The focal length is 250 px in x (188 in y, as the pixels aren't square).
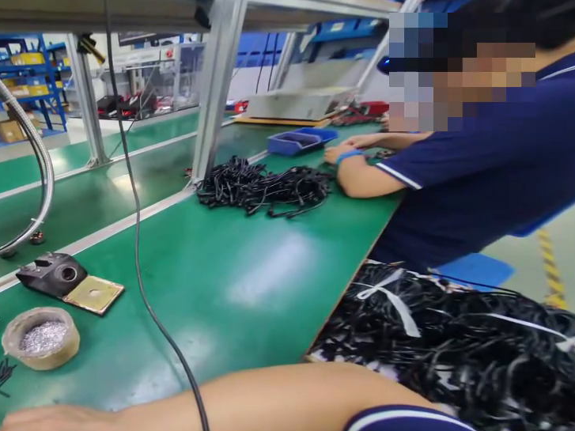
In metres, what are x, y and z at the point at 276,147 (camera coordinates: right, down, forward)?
(-0.040, -0.323, 1.110)

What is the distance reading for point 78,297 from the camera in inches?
11.03

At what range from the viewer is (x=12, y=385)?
0.153 m

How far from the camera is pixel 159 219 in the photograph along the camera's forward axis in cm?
54.7

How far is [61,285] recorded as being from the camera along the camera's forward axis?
256 millimetres

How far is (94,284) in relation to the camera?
1.016 feet

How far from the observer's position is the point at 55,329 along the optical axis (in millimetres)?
225

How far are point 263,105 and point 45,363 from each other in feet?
5.761

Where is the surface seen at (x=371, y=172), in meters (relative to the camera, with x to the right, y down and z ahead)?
(0.159, -0.120, 0.806)

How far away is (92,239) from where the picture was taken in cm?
41.8

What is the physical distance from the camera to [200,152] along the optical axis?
68.0 centimetres

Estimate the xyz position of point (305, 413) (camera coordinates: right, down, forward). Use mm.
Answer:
(22, 215, 231)

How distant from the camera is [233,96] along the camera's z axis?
214.5 cm

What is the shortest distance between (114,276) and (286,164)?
36.51 inches
